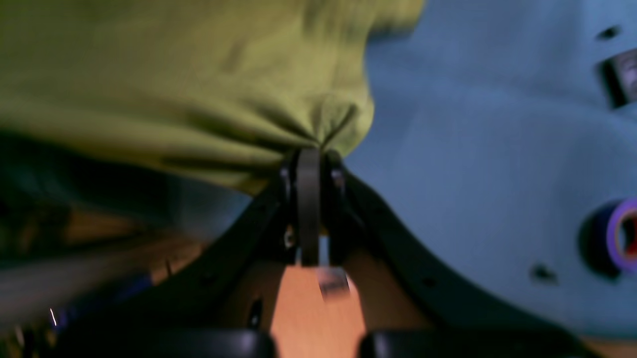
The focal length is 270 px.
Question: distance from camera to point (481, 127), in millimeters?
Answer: 219mm.

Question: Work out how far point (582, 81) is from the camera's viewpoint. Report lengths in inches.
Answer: 8.4in.

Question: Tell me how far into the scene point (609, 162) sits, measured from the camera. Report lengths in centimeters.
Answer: 21.2cm.

